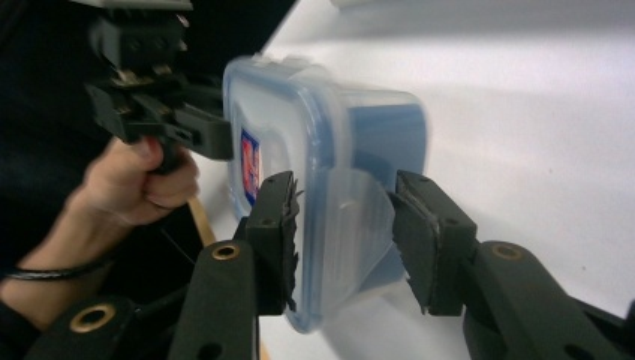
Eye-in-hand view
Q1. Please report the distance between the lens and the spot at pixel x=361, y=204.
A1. 9.4 centimetres

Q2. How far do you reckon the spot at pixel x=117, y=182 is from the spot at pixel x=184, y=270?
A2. 27.3 centimetres

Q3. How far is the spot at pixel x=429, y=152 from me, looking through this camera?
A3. 18.2 centimetres

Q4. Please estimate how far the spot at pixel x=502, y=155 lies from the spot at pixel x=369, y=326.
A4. 10.3 centimetres

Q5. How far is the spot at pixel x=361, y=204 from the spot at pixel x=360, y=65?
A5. 20.6 centimetres

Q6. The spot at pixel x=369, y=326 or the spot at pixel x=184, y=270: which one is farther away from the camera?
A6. the spot at pixel x=184, y=270

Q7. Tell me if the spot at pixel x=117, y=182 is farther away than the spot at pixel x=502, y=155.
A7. yes

